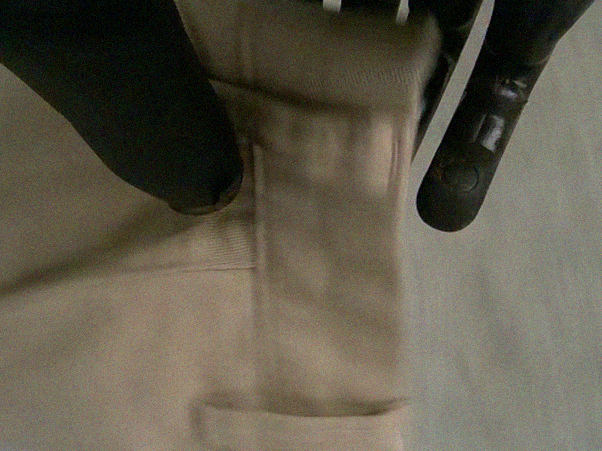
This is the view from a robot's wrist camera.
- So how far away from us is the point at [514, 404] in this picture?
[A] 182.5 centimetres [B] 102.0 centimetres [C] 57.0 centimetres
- C
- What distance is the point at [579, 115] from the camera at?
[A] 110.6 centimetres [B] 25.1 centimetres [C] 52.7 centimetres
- C
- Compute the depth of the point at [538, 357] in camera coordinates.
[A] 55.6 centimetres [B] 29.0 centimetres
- A
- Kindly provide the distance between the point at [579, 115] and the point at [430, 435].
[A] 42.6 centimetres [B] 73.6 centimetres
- A
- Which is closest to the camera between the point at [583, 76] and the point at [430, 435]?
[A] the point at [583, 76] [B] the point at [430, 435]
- A
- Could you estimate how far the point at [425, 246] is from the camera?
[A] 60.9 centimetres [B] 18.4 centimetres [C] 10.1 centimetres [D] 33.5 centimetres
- A
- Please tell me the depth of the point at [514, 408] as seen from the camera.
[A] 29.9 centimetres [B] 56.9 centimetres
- B
